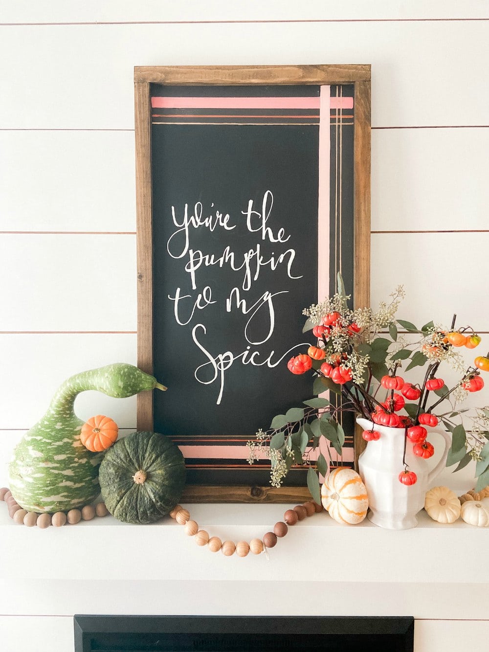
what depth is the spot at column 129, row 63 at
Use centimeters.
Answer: 95.0 cm
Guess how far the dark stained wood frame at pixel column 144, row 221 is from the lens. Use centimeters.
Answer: 93.8 cm
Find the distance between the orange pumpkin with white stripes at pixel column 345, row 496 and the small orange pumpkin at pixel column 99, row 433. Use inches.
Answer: 16.8 in
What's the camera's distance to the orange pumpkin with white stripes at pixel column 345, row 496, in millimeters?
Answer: 849 mm
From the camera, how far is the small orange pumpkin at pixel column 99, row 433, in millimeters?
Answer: 888 mm
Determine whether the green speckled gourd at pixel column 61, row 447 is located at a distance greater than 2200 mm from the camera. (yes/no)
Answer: no
